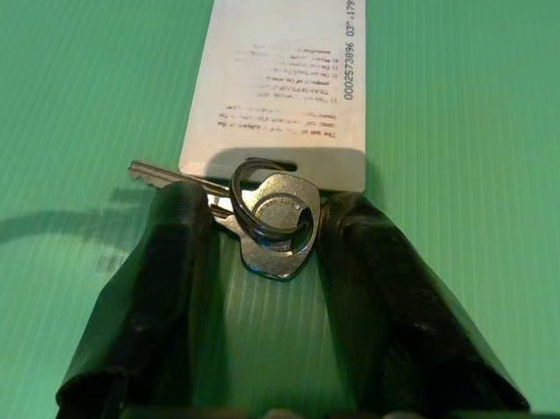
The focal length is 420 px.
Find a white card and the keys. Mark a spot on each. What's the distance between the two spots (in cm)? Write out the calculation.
White card: at (284, 79), depth ~ 12.0 cm
Keys: at (269, 221), depth ~ 10.1 cm
Offset in the image plane ~ 4.1 cm
Depth offset = 12.0 - 10.1 = 1.9 cm
Distance = sqrt(offset in the image plane**2 + depth offset**2) = sqrt(4.1**2 + 1.9**2) = 4.5 cm
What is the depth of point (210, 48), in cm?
12.9
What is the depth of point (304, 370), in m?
0.095
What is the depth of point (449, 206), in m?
0.113
